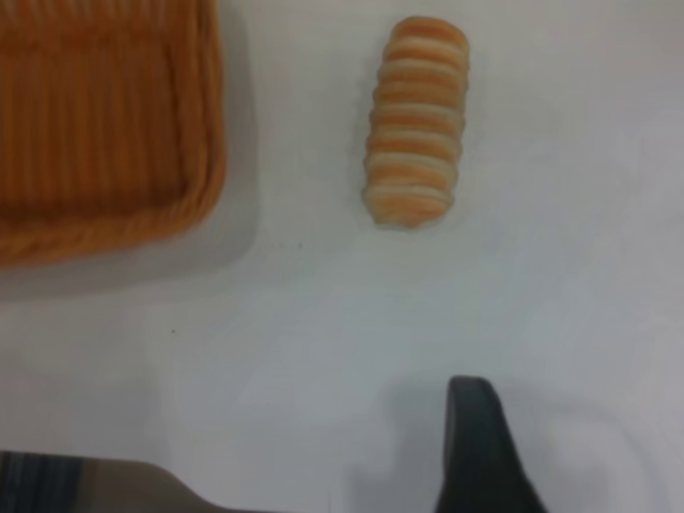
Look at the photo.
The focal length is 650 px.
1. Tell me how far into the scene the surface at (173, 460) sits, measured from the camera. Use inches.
about 16.6 inches
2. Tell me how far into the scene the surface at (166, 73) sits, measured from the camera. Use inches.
about 18.0 inches
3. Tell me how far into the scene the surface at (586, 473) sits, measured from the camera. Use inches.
about 16.4 inches
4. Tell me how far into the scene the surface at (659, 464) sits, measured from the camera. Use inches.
about 16.5 inches
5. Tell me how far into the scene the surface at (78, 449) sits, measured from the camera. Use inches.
about 16.7 inches
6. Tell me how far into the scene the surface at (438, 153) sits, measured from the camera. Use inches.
about 16.5 inches
